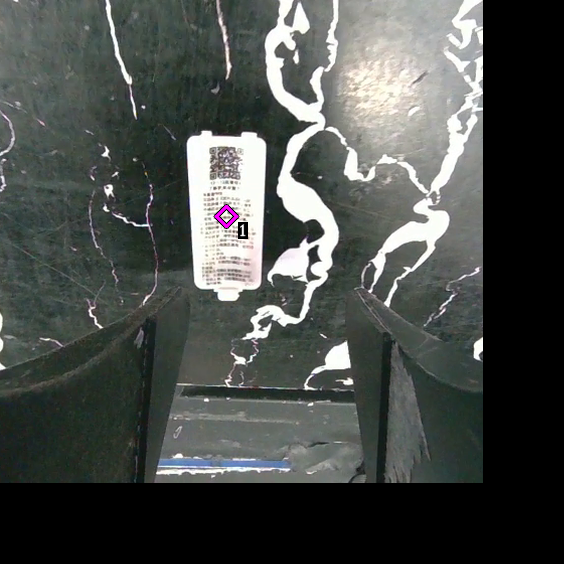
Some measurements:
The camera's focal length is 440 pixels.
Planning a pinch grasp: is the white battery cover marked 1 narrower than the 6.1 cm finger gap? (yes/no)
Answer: Yes.
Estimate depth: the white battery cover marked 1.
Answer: Roughly 15.0 cm.
